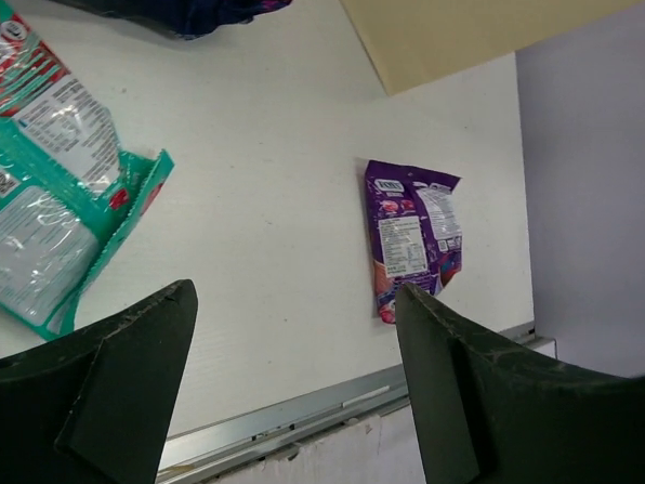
The camera sees point (529, 36) at a depth of 375 mm.
The camera sees point (211, 340) at a depth of 324 mm.
The camera sees point (629, 99) at a depth of 680 mm.
The camera sees point (437, 145) at a depth of 557 mm.
The camera sees point (325, 439) at a depth of 391 mm.
The camera sees point (489, 127) at a depth of 664 mm.
The estimated distance from point (211, 340) to point (629, 99) is 736 mm.
The scene depth at point (366, 271) is 449 mm.
